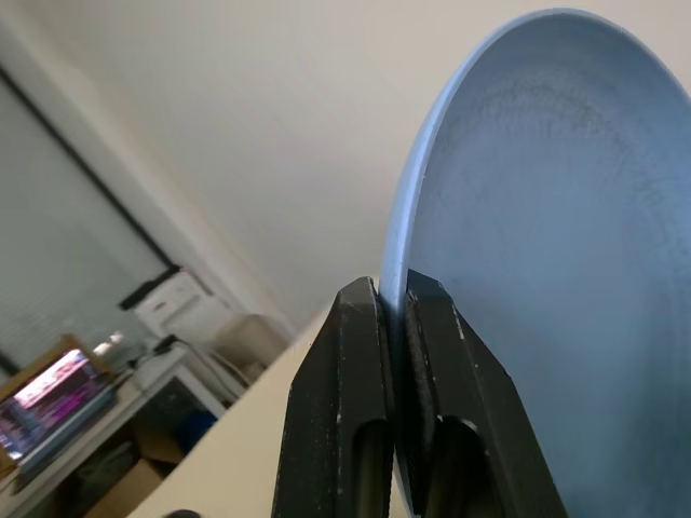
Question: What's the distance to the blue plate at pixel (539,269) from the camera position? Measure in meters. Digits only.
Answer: 0.141

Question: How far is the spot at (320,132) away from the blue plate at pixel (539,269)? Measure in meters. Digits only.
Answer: 0.766

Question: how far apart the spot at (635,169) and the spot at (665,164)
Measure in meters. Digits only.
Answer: 0.013

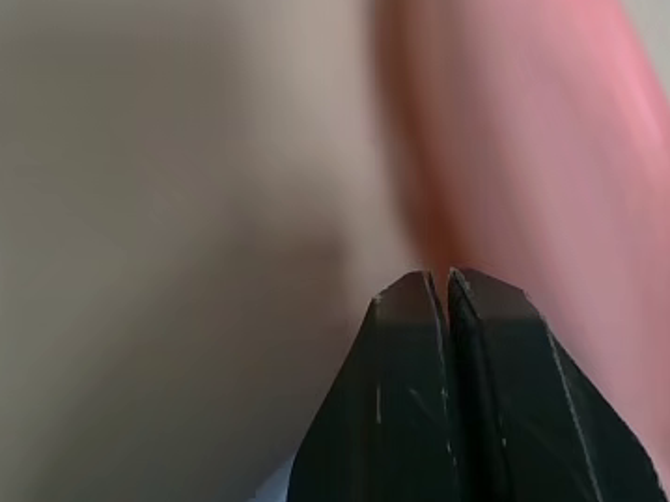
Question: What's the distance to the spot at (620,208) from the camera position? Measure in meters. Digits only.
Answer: 0.234

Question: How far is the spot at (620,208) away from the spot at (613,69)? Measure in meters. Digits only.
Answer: 0.047

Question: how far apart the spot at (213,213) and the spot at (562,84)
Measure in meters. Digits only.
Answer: 0.138

